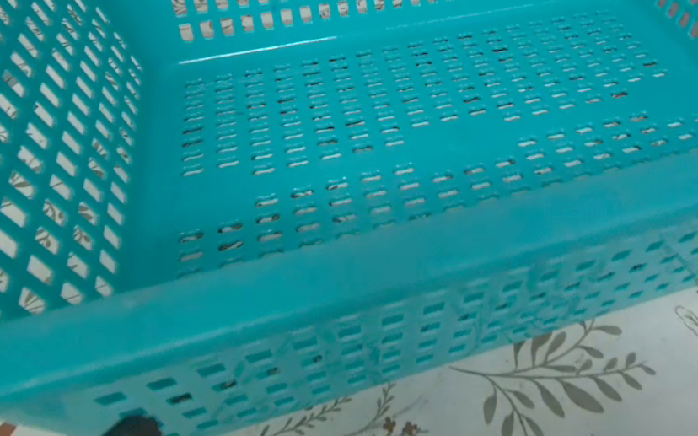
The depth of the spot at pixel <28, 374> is 9.5 centimeters.
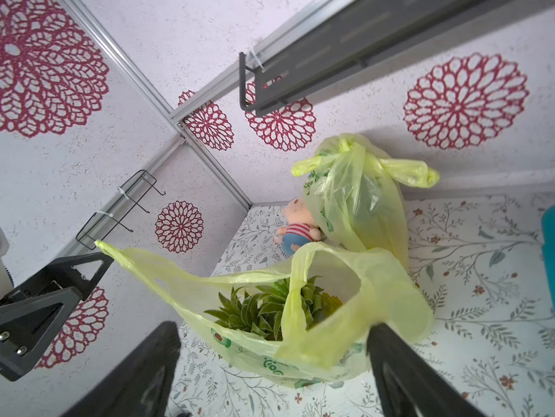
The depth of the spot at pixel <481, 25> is 32.9 centimeters.
